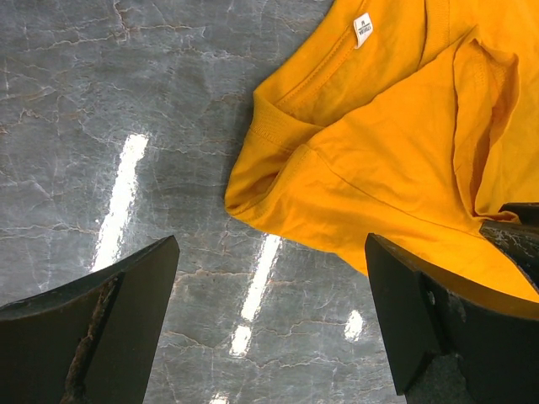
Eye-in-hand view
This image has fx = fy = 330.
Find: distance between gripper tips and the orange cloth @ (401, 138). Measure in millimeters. Approximately 138mm.
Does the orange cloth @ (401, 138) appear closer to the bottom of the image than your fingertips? No.
